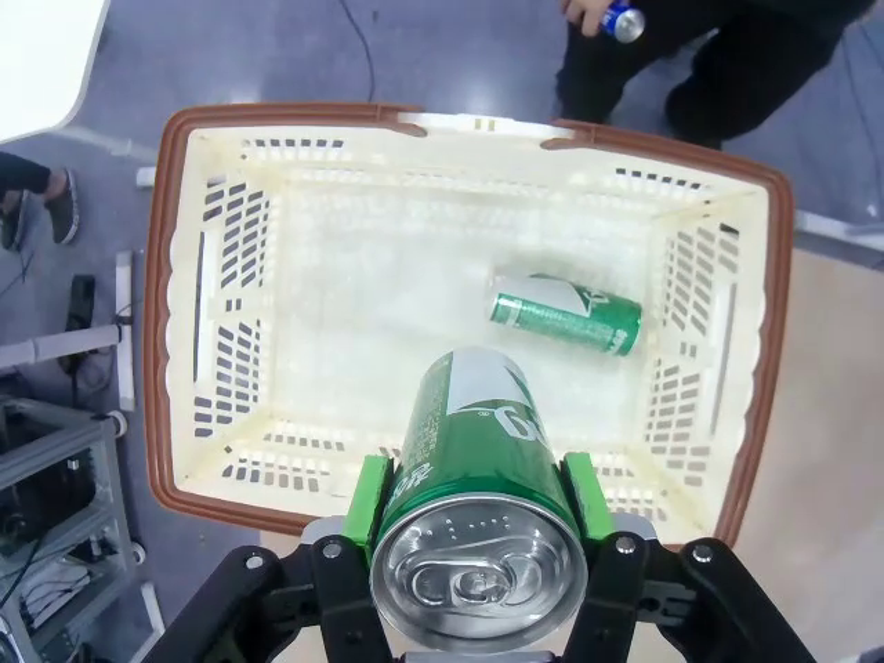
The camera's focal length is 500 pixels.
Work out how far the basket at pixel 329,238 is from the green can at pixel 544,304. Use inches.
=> 8.2 in
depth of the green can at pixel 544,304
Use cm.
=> 40.7 cm
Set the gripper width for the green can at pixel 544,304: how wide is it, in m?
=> 0.048 m
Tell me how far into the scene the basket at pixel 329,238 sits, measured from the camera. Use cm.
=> 45.8 cm
